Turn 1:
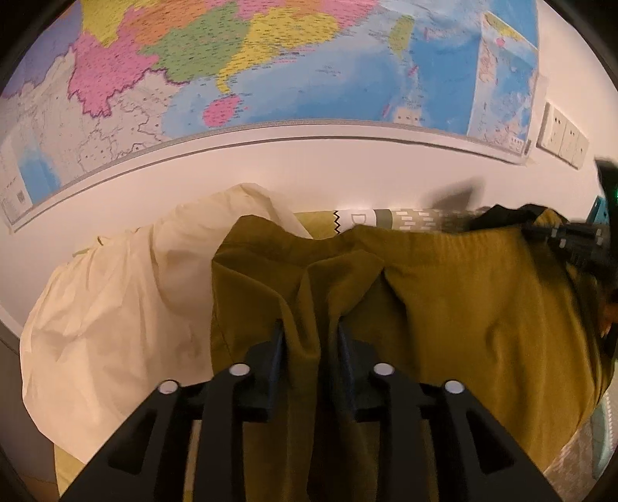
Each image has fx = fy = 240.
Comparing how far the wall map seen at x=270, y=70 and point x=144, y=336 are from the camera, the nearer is point x=144, y=336.
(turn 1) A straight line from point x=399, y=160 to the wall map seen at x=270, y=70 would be 17.1 centimeters long.
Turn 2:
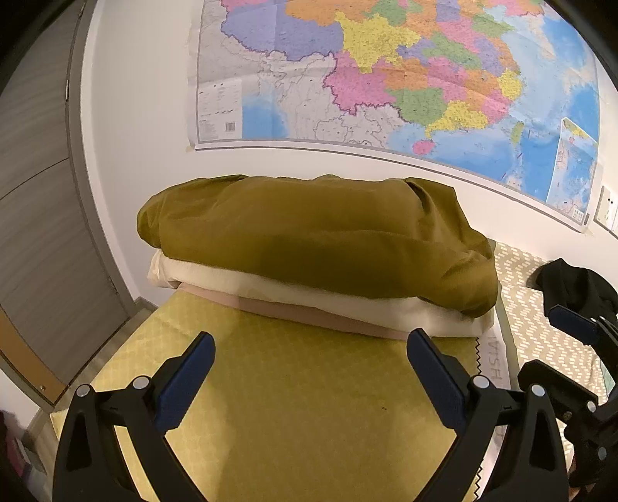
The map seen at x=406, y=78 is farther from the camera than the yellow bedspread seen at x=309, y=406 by 11.3 centimeters.
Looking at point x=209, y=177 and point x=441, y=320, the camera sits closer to point x=441, y=320.
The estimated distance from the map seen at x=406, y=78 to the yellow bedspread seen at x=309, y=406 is 47.8 centimeters.
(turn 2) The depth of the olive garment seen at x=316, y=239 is 21.7 centimeters.
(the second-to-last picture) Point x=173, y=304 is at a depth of 15.4 centimeters.
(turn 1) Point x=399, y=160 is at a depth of 24.4 centimeters.
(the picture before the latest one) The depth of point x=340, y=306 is 13.5 centimeters.
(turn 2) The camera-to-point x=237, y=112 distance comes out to 42.9 centimeters.
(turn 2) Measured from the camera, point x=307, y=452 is 13.9 centimeters away.
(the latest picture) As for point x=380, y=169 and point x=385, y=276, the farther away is point x=380, y=169.
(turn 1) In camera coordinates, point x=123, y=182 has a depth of 20.7 centimeters.
